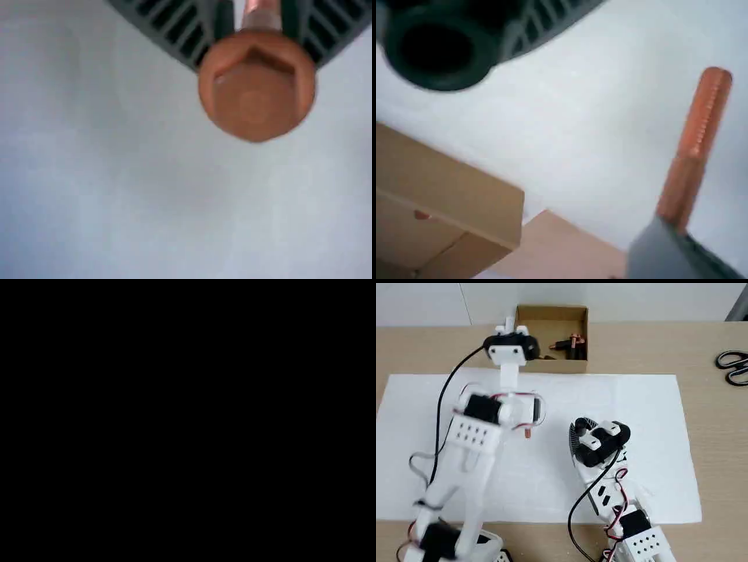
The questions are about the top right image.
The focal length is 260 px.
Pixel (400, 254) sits 0.226 metres from the camera.
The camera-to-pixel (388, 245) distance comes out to 0.225 metres.
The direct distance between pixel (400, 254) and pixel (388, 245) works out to 0.013 metres.
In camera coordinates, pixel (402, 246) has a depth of 0.225 metres.
